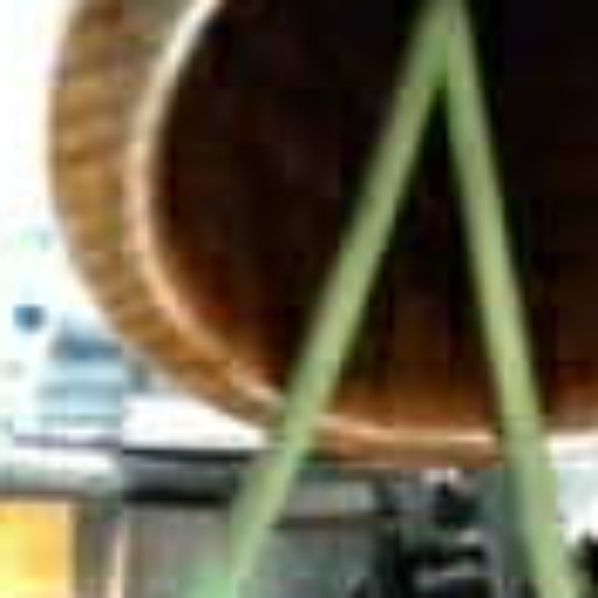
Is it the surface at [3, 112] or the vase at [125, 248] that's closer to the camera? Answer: The vase at [125, 248].
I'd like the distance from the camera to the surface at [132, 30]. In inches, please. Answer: 3.0 inches.
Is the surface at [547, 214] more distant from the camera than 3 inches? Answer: Yes.
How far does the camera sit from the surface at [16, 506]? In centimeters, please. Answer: 222.0 centimeters.
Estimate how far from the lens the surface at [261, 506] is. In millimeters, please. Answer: 106 millimeters.
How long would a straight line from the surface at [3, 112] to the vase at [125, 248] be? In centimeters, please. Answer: 19.4 centimeters.
